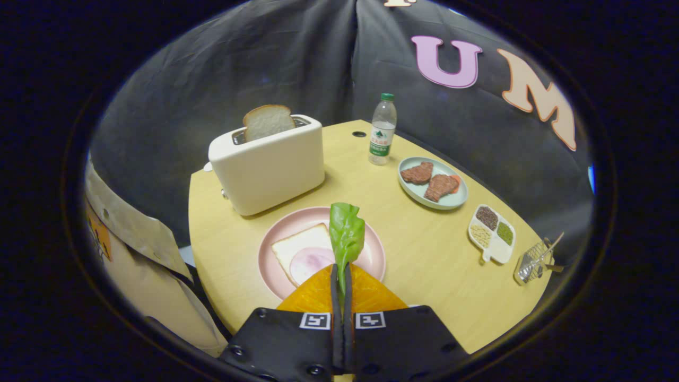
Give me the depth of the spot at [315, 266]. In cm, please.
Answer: The depth is 24.1cm.
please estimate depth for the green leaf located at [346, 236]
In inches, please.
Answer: That's 5.8in.
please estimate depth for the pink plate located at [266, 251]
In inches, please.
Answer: 10.0in, roughly.
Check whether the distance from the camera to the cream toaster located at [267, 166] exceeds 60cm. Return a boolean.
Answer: false
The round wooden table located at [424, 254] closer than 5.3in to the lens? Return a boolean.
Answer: false
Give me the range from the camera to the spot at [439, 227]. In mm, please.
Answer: Roughly 335mm from the viewpoint.
